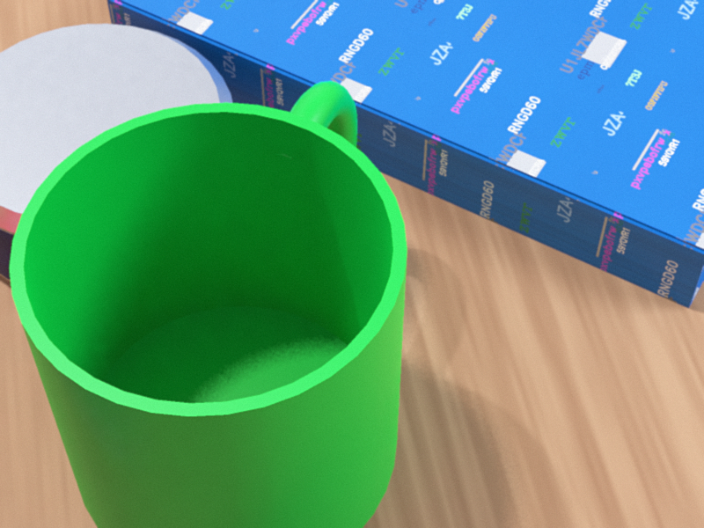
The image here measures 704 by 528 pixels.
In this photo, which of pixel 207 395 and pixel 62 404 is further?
pixel 207 395

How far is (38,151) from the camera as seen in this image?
37.5 cm

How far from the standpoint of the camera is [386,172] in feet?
1.364

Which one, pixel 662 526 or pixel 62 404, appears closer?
pixel 62 404

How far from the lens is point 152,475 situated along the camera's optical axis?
29.1 centimetres

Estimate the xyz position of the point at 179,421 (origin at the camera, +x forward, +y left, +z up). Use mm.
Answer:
(269, 35, -32)

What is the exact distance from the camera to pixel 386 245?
0.307 metres

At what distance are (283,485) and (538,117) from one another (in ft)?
0.499

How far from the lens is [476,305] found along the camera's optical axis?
38.6 centimetres

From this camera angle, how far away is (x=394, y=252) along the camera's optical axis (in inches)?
11.51

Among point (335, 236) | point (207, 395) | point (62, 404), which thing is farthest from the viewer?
point (207, 395)

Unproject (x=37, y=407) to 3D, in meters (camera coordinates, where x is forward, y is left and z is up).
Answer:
(0.366, 0.086, -0.039)

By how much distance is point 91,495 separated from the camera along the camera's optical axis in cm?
32.4

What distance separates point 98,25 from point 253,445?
0.177m

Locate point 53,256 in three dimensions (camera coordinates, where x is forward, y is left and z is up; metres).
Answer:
(0.314, 0.070, 0.002)

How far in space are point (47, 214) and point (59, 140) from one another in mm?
78

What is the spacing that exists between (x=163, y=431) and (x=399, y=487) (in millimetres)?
96

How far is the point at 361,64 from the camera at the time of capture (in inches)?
16.10

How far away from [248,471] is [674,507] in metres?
0.123

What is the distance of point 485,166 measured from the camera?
38.8cm

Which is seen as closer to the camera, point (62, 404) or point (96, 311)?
point (62, 404)

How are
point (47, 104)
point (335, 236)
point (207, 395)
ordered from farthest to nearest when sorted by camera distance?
point (47, 104) > point (207, 395) > point (335, 236)

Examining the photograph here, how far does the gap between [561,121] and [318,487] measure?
14.6 centimetres
